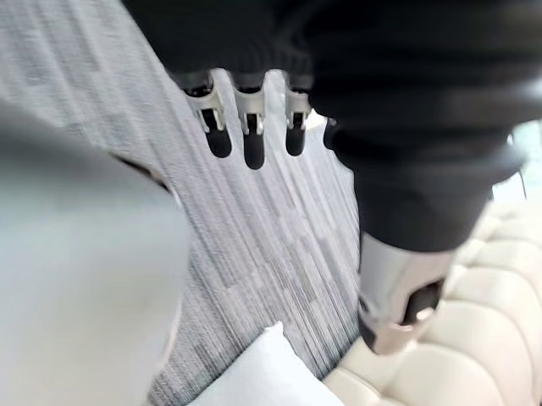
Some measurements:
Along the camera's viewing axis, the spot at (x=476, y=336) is 66.2 cm out.
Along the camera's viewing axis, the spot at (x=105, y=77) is 52.0 cm out.
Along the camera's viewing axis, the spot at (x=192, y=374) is 58.9 cm out.
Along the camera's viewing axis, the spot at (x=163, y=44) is 7.5 cm out.
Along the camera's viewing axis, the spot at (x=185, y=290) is 58.8 cm out.
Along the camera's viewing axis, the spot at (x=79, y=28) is 49.8 cm out.
